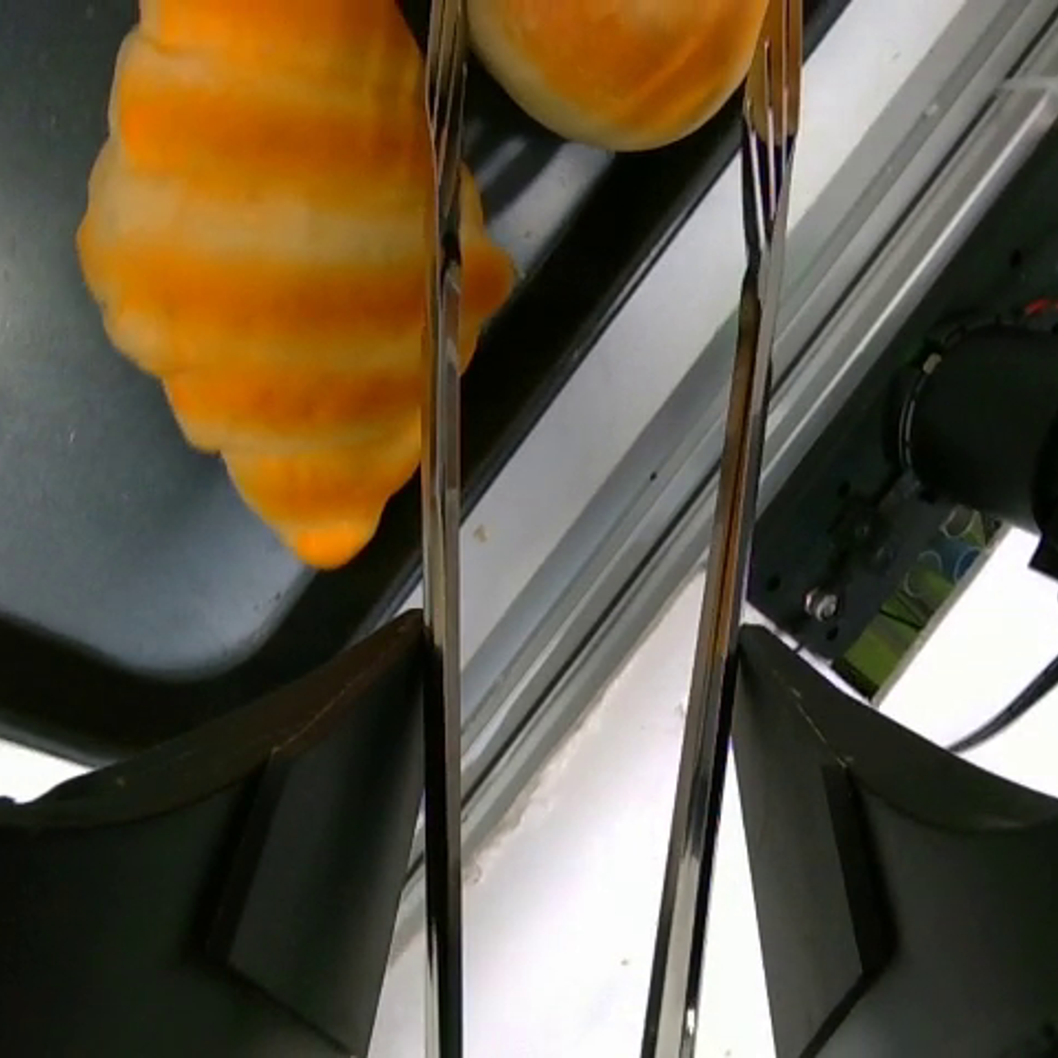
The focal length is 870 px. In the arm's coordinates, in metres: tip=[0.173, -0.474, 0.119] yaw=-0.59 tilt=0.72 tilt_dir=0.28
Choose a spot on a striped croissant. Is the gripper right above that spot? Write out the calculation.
Striped croissant: pixel (254, 247)
Going straight down, the gripper lands at: (423, 496)
Gap right in the image ≈ -0.037 m
Gap up in the image ≈ 0.062 m
Image right, in the arm's axes = (cos(yaw), sin(yaw)) = (cos(-0.59), sin(-0.59)) = (0.831, -0.556)
Image up, in the arm's axes = (-sin(yaw), cos(yaw)) = (0.556, 0.831)
Move = gap right × image right + gap up × image up = -0.037 × (0.831, -0.556) + 0.062 × (0.556, 0.831) = (0.004, 0.072) m
Goal = tip + move = (0.173, -0.474) + (0.004, 0.072) = (0.177, -0.402) m
Distance to move = √(0.004² + 0.072²) = 0.072 m
Lined up (within 0.02 m)? 0.072 ≥ 0.02, so no
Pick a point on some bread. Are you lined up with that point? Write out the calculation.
Bread: pixel (618, 76)
Going straight down, the gripper lands at: (423, 496)
Gap right in the image ≈ 0.038 m
Gap up in the image ≈ 0.095 m
Image right, in the arm's axes = (cos(yaw), sin(yaw)) = (cos(-0.59), sin(-0.59)) = (0.831, -0.556)
Image up, in the arm's axes = (-sin(yaw), cos(yaw)) = (0.556, 0.831)
Move = gap right × image right + gap up × image up = 0.038 × (0.831, -0.556) + 0.095 × (0.556, 0.831) = (0.084, 0.058) m
Goal = tip + move = (0.173, -0.474) + (0.084, 0.058) = (0.257, -0.416) m
Distance to move = √(0.084² + 0.058²) = 0.102 m
Lined up (within 0.02 m)? 0.102 ≥ 0.02, so no
